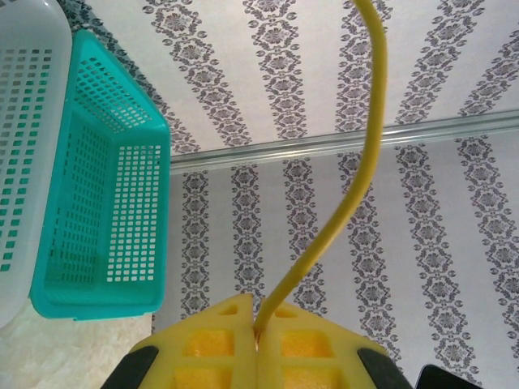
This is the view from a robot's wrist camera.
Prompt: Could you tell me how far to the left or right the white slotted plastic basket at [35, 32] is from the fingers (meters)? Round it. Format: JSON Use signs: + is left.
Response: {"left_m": 0.25}

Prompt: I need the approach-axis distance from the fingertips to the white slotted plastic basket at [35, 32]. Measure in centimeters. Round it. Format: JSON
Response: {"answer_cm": 33}

